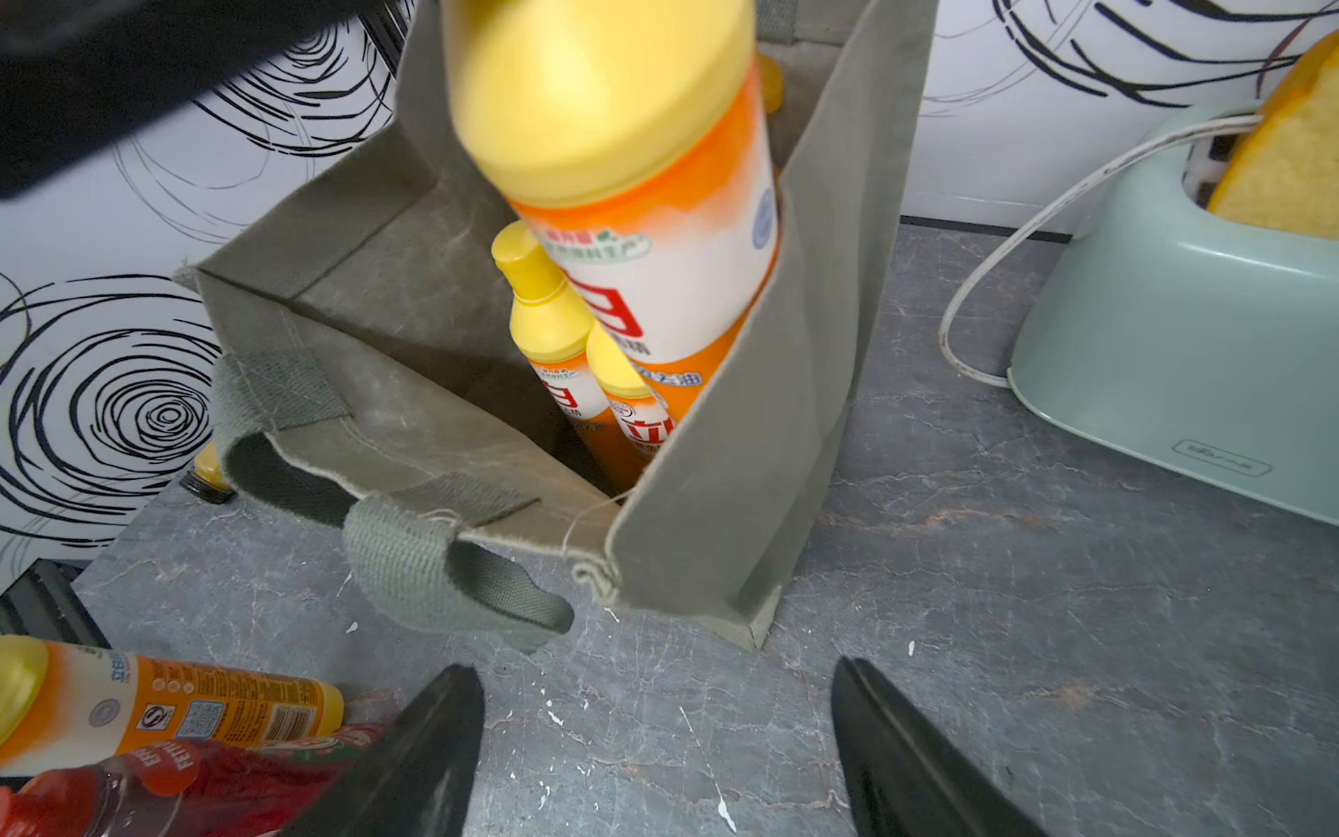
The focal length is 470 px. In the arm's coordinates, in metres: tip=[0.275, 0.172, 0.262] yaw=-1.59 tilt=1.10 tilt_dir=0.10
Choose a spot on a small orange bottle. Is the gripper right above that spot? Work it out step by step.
Small orange bottle: pixel (617, 146)
Spot straight below the gripper: (746, 745)
Gap right in the picture ≈ 0.008 m, ignoring height (the point only appears left of the landing spot because of the viewpoint)
Gap up in the picture ≈ 0.065 m
Picture right, in the arm's axes = (cos(yaw), sin(yaw)) = (cos(-1.59), sin(-1.59)) = (-0.019, -1.000)
Picture up, in the arm's axes = (-sin(yaw), cos(yaw)) = (1.000, -0.019)
Move = gap right × picture right + gap up × picture up = 0.008 × (-0.019, -1.000) + 0.065 × (1.000, -0.019) = (0.065, -0.009) m
New position = tip + move = (0.275, 0.172) + (0.065, -0.009) = (0.340, 0.163) m
Distance to move = √(0.065² + (-0.009)²) = 0.066 m
Lined up (within 0.02 m)? 0.066 ≥ 0.02, so no
